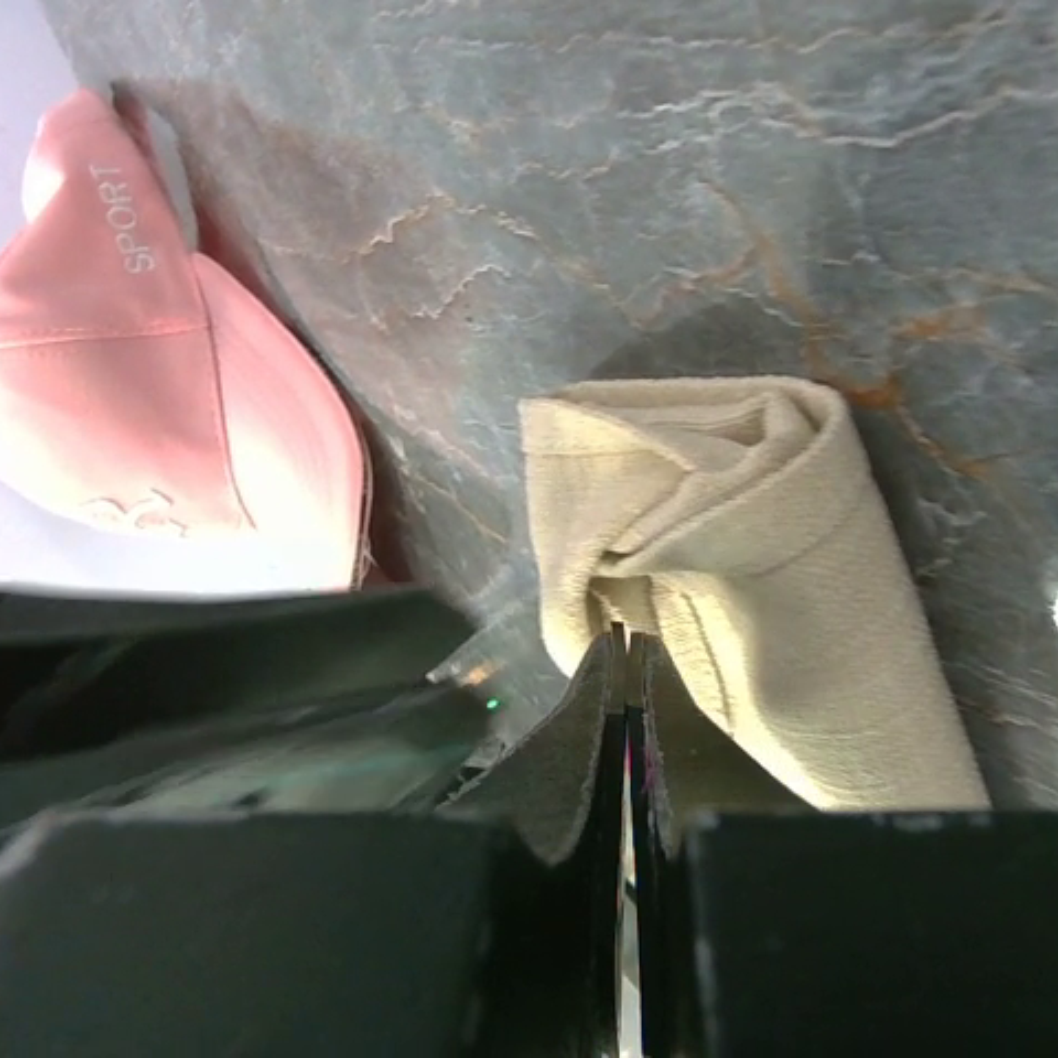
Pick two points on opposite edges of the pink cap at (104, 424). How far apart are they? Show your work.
Physical size ≈ 12.5 cm
Edge pixels: (20, 492), (257, 301)
Apparent size = √((257 − 20)² + (492 − 301)²) = 304 px
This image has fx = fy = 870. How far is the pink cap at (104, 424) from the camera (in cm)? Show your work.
Distance from the camera = focal length × physical size / apparent size = 870 × 12.5 / 304 = 35.8 cm
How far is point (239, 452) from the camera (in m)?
0.346
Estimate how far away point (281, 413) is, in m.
0.332
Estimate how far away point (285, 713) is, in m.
0.135
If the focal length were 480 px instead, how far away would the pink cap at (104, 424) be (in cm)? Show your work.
Distance from the camera = focal length × physical size / apparent size = 480 × 12.5 / 304 = 19.7 cm
